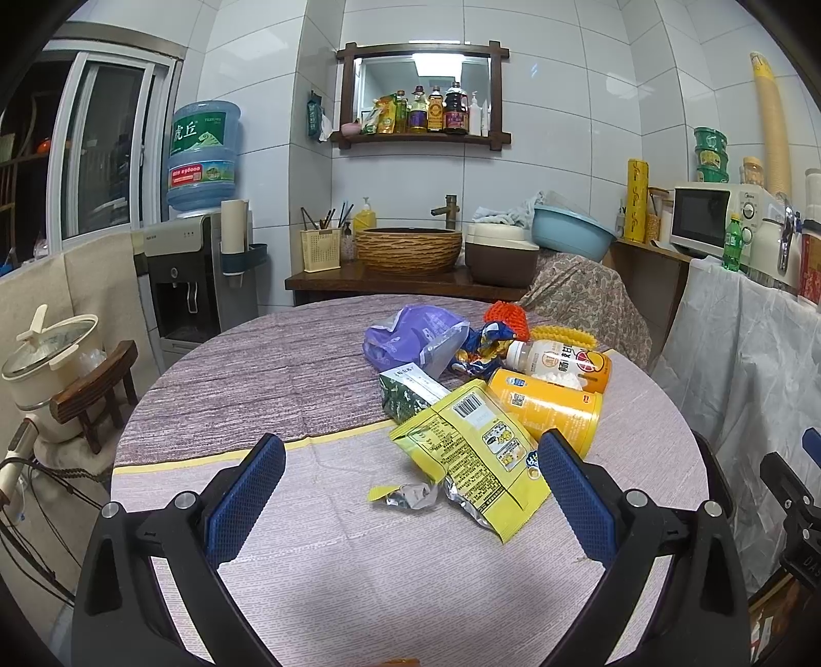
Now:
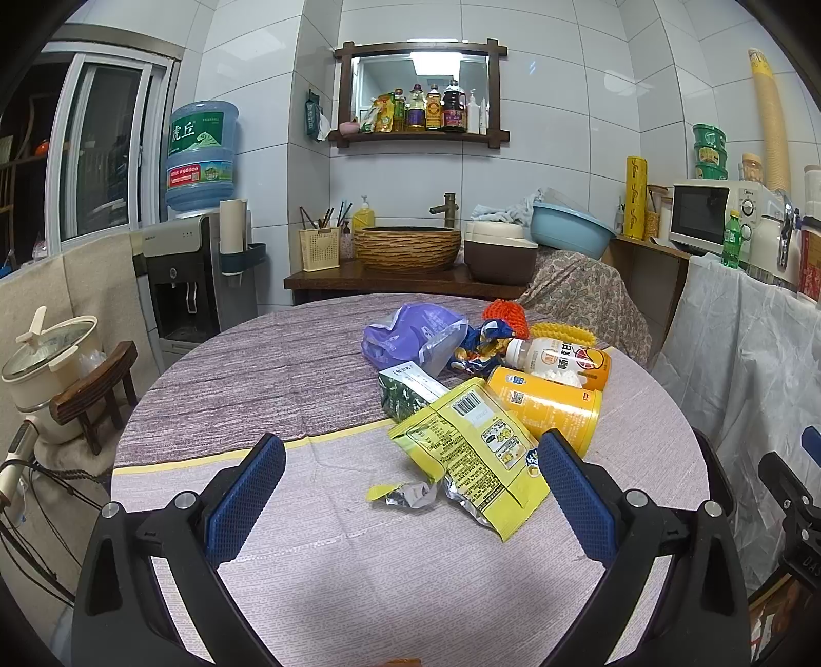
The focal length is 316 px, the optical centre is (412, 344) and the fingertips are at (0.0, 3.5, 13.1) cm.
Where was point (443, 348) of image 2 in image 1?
[444, 350]
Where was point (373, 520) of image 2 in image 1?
[374, 521]
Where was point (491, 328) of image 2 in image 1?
[492, 330]
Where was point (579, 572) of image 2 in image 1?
[578, 575]
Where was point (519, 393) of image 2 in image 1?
[520, 395]
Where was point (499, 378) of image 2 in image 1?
[500, 380]
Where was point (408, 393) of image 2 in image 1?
[409, 394]
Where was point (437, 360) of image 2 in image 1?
[438, 362]
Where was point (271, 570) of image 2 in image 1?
[272, 571]
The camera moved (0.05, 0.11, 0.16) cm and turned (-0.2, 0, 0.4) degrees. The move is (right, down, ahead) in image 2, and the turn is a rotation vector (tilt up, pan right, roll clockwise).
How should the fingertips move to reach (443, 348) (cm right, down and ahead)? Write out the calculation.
In image 1: (444, 350)
Lens distortion: small
Without the rotation = (444, 350) rotated by (0.2, 0, -0.4) degrees = (444, 349)
Shift in x = 444 - 443 = 1 px, too small to triangulate
Estimated depth ≈ 36.8 cm
Right of the camera = (x - centre x) * depth / focal length = (443 - 412) * 36.8 / 316 = 3.6 cm
Down from the camera = (y - centre y) * depth / focal length = (348 - 344) * 36.8 / 316 = 0.5 cm
From the fingertips = (right, down, depth) - fingertips = (3.6, 0.5, 36.8) - (0.0, 3.5, 13.1) = (3.6, -3.0, 23.7) cm
Would closing now pinch that exact spot? no
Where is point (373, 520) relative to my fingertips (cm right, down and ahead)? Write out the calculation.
In image 1: (374, 521)
Lens distortion: too large to triangulate
Estimated depth ≈ 21.1 cm
Right of the camera ≈ -2.9 cm
Down from the camera ≈ 13.3 cm
From the fingertips = (right, down, depth) - fingertips = (-2.9, 13.3, 21.1) - (0.0, 3.5, 13.1) = (-2.9, 9.8, 8.0) cm
Would closing now pinch that exact spot? no
